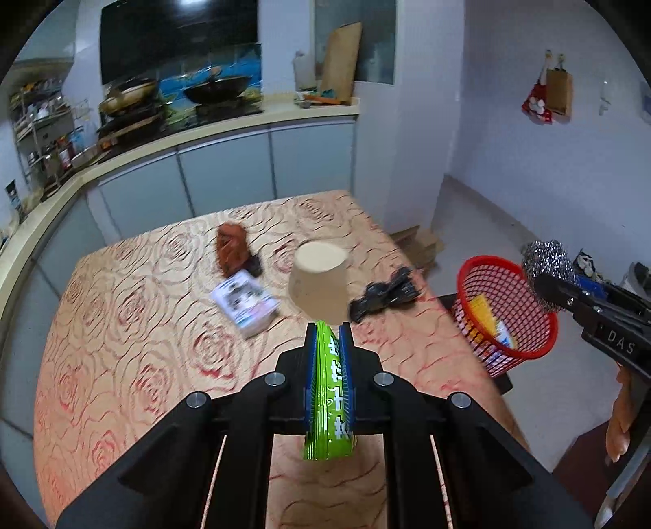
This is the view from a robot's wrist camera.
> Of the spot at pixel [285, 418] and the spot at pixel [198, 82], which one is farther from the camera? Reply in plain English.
The spot at pixel [198, 82] sits farther back.
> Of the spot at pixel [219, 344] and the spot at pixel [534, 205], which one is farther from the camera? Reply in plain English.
The spot at pixel [534, 205] sits farther back.
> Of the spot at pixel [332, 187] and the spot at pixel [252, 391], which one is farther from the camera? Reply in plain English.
The spot at pixel [332, 187] sits farther back.
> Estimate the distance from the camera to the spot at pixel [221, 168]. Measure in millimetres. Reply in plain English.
Estimated at 853 millimeters.
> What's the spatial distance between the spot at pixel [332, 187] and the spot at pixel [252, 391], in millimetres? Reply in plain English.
Roughly 1151 millimeters.
